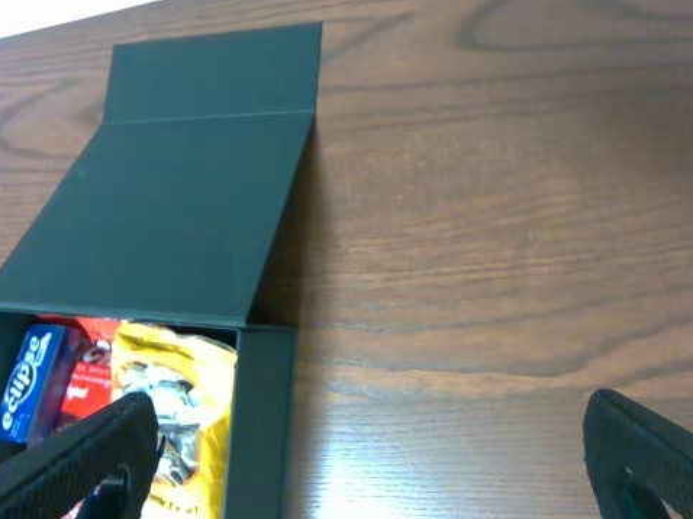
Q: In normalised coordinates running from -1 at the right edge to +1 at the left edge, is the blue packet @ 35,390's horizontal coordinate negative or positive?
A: positive
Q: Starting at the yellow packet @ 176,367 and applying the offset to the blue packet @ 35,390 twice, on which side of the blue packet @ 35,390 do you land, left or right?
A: left
